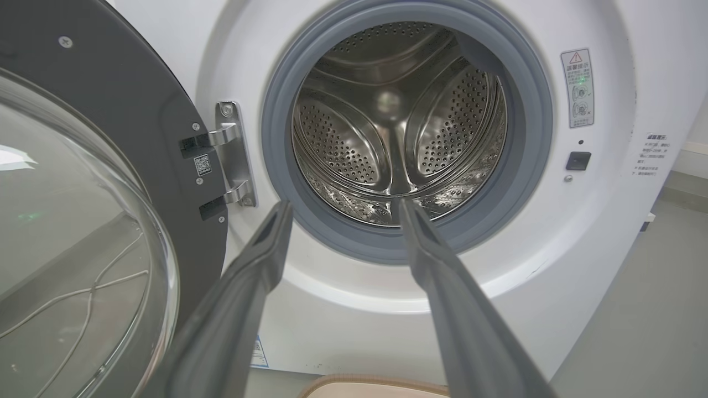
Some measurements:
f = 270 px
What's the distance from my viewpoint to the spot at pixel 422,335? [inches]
Its depth is about 17.8 inches.
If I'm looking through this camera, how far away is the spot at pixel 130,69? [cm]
22.0 centimetres or so.
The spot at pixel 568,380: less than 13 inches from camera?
No
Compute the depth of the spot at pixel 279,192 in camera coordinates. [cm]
It's roughly 37.3 centimetres from the lens.
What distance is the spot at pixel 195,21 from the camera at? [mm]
Roughly 273 millimetres.
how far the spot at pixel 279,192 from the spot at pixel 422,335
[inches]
13.0 inches or so.
